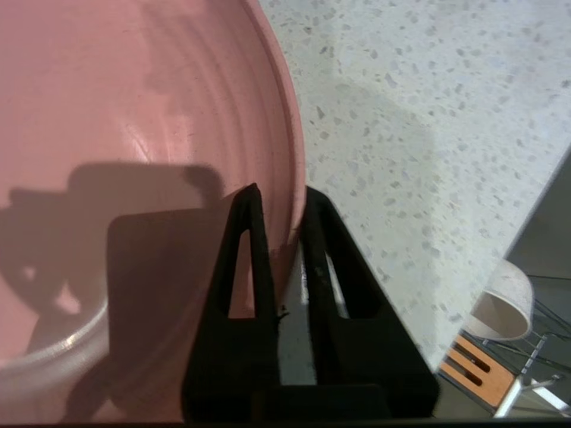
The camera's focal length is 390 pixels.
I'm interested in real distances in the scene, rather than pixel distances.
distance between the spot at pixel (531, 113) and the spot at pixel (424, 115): 4.1 cm.
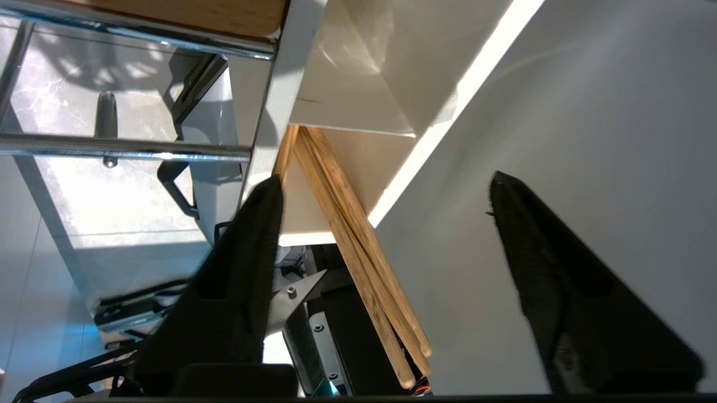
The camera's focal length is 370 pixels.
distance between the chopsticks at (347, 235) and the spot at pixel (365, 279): 2.7 cm.
